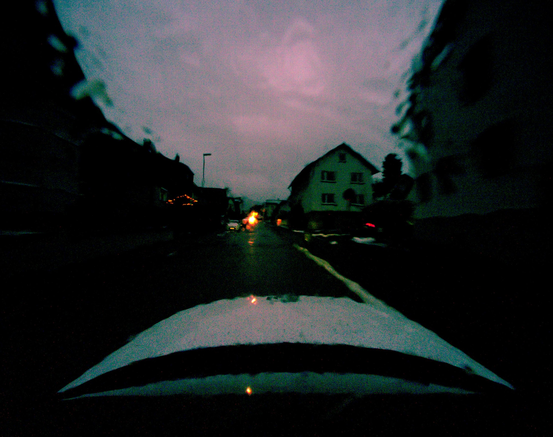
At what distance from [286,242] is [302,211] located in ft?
44.0

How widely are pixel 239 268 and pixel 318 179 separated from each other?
22.0m

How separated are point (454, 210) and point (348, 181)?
20.9 meters

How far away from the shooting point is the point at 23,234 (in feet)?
17.8

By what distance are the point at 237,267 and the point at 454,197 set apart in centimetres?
802

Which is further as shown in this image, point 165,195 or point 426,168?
point 165,195

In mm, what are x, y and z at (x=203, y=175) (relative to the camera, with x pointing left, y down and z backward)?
(7693, -4162, -20827)

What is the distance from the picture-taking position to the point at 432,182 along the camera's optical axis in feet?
30.4

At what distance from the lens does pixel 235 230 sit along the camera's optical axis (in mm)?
26567

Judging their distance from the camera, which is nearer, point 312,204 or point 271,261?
point 271,261

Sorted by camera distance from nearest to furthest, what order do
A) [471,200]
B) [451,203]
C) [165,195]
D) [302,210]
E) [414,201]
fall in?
[471,200] → [451,203] → [414,201] → [165,195] → [302,210]

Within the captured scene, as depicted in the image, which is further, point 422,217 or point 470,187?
point 422,217

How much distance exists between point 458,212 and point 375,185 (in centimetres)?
2199

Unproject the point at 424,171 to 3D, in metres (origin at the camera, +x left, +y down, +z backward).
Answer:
(-7.05, -2.23, -10.15)

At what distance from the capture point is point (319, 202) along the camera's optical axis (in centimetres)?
2672

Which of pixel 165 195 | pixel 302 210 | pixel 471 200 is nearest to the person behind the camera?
pixel 471 200

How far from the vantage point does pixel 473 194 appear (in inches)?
249

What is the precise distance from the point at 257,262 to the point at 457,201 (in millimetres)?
7371

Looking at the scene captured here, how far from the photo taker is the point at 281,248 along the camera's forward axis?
11146mm

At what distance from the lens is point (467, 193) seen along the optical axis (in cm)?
665

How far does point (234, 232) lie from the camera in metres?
26.4

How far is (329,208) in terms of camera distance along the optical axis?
88.3ft

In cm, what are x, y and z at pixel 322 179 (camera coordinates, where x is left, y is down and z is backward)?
(-550, -479, -2700)
